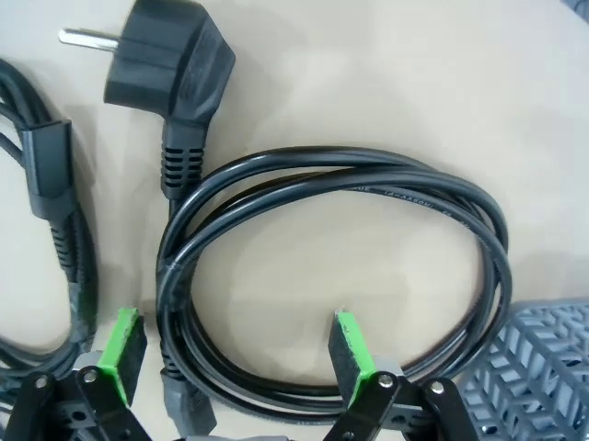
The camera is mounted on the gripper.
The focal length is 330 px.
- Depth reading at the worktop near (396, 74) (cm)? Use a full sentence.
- The depth of the worktop near (396, 74) is 11.1 cm.
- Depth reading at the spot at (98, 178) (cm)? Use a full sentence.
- The depth of the spot at (98, 178) is 11.5 cm.
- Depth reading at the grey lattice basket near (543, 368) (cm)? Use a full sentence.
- The depth of the grey lattice basket near (543, 368) is 11.9 cm.
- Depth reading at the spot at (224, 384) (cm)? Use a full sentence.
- The depth of the spot at (224, 384) is 14.1 cm.
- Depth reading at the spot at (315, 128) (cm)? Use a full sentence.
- The depth of the spot at (315, 128) is 11.6 cm.
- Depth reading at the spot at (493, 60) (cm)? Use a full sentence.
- The depth of the spot at (493, 60) is 11.0 cm.
